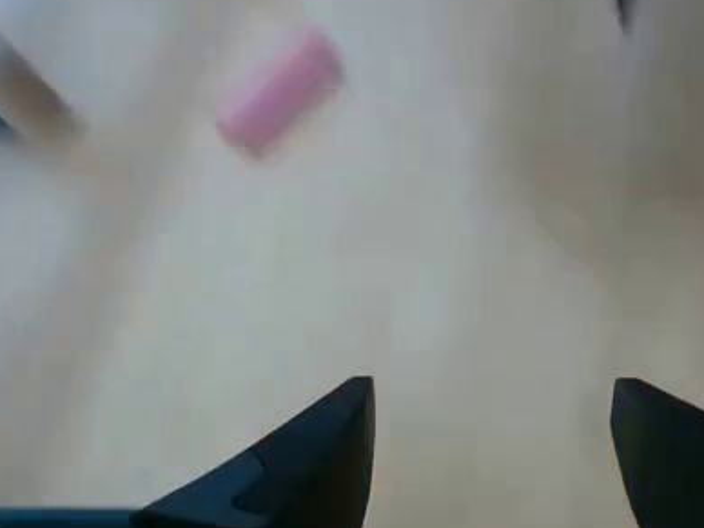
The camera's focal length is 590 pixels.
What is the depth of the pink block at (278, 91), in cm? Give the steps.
Real size ≈ 2.7 cm
Endpoints: (263, 76), (299, 114)
Size in the image = √((299 - 263)² + (114 - 76)²) = 52 px
Depth = focal length × real size / size in the image = 590 × 2.7 / 52 = 30.6 cm
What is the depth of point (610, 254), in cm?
29.5
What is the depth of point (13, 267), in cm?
30.1
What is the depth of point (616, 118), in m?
0.32
